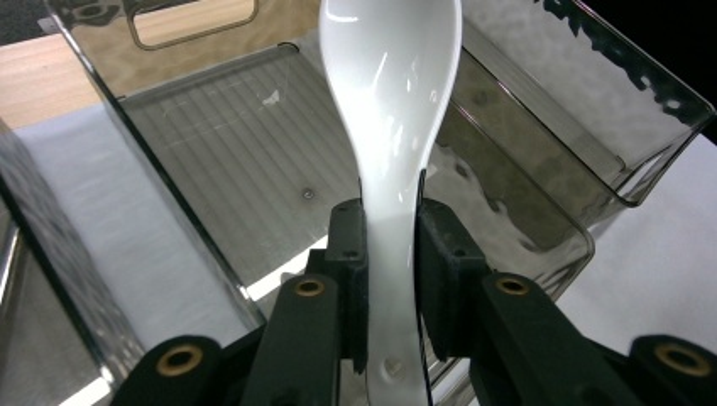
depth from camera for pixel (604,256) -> About 28.0 cm.
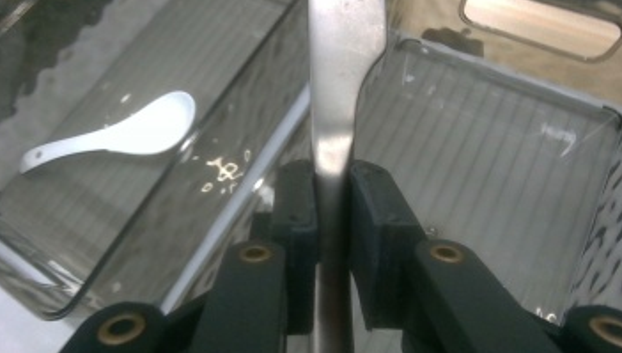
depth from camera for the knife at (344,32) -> About 9.5 cm.
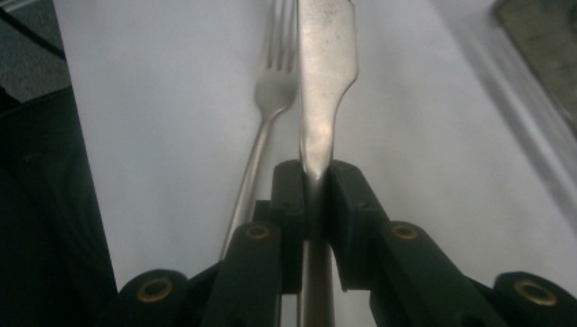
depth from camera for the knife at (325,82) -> About 9.7 cm.
